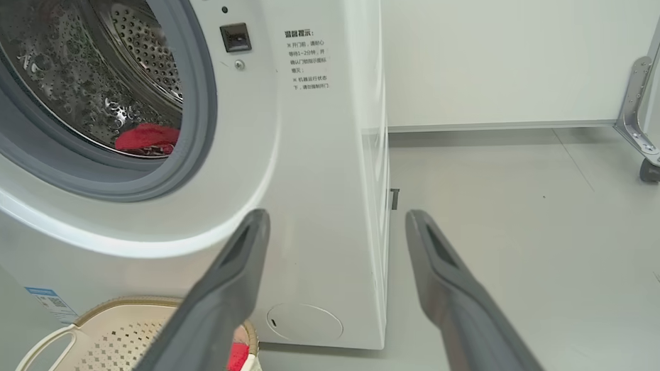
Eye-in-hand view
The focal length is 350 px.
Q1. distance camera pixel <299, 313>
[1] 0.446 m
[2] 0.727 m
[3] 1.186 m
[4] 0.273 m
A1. [1]

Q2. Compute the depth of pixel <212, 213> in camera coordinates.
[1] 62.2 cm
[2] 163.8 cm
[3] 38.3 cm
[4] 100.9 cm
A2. [3]

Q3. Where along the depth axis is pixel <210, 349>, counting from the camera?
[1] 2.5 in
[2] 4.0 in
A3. [1]

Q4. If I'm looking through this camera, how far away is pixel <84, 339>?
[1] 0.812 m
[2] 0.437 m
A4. [2]

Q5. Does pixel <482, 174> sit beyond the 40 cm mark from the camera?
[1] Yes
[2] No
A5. [1]

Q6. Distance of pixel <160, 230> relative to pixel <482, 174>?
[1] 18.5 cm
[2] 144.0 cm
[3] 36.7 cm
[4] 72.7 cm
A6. [4]

